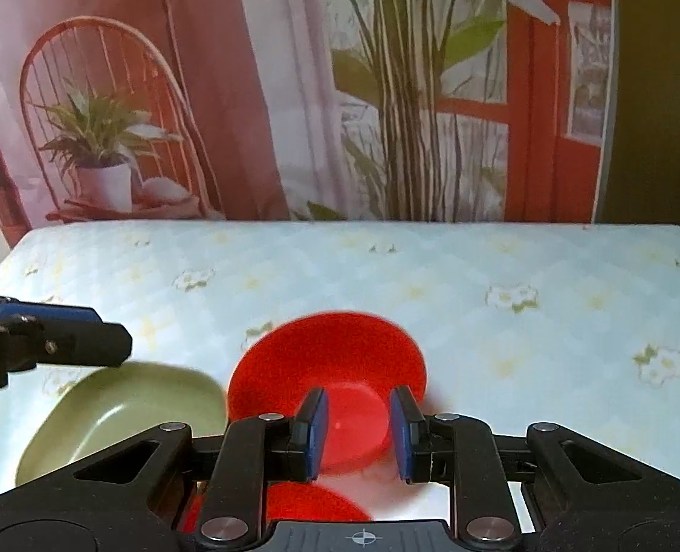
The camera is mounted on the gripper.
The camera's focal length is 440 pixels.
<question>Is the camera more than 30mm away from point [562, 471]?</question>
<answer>yes</answer>
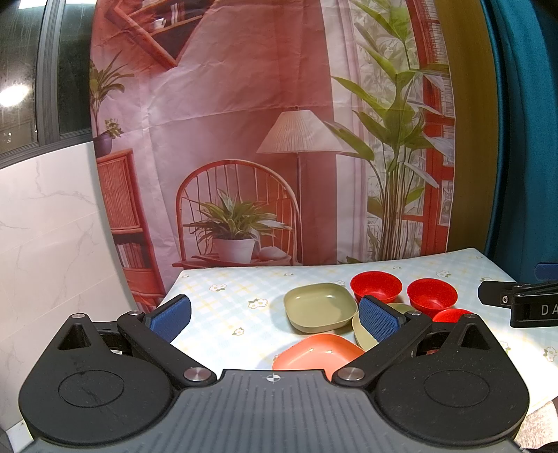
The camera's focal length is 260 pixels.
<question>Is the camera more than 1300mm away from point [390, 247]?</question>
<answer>no</answer>
